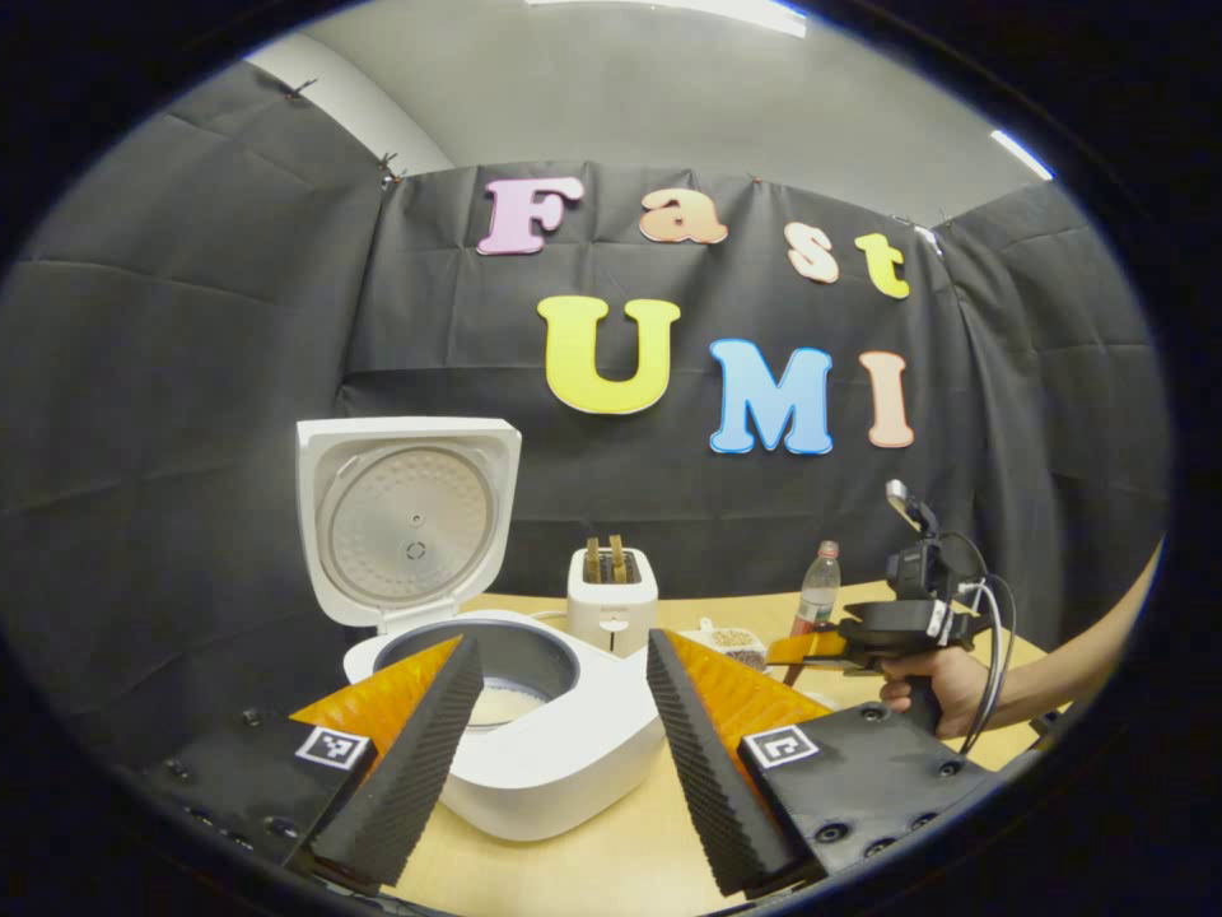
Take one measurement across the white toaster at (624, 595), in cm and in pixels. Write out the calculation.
Physical span ≈ 12.8 cm
Opposite edges: (566, 594), (658, 597)
Apparent span = √((658 - 566)² + (597 - 594)²) = 92 px
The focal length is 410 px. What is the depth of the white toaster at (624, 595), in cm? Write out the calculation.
Distance = focal length × physical span / apparent span = 410 × 12.8 / 92 = 57.0 cm
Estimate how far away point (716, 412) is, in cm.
88.3
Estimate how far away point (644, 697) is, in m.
0.27
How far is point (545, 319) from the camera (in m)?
0.88
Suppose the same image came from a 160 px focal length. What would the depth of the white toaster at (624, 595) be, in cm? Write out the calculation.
Distance = focal length × physical span / apparent span = 160 × 12.8 / 92 = 22.3 cm
